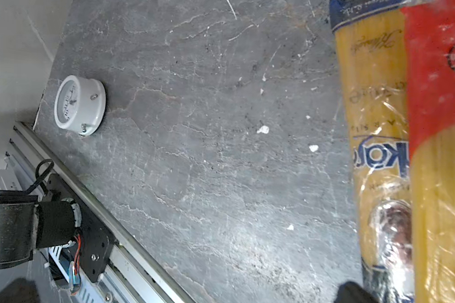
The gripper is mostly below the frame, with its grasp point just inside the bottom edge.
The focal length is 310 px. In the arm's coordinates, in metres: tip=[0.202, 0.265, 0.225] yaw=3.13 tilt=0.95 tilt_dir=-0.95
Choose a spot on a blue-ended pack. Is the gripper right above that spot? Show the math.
Blue-ended pack: pixel (369, 109)
Spot straight below the gripper: (343, 234)
Offset right in the image ≈ 0.035 m
Offset up in the image ≈ 0.087 m
Image right, in the arm's axes = (cos(yaw), sin(yaw)) = (cos(3.13), sin(3.13)) = (-1.000, 0.012)
Image up, in the arm's axes = (-sin(yaw), cos(yaw)) = (-0.012, -1.000)
Move = offset right × image right + offset up × image up = 0.035 × (-1.000, 0.012) + 0.087 × (-0.012, -1.000) = (-0.036, -0.087) m
Goal = tip + move = (0.202, 0.265) + (-0.036, -0.087) = (0.166, 0.178) m
Distance to move = √((-0.036)² + (-0.087)²) = 0.094 m
Lined up (within 0.02 m)? 0.094 ≥ 0.02, so no
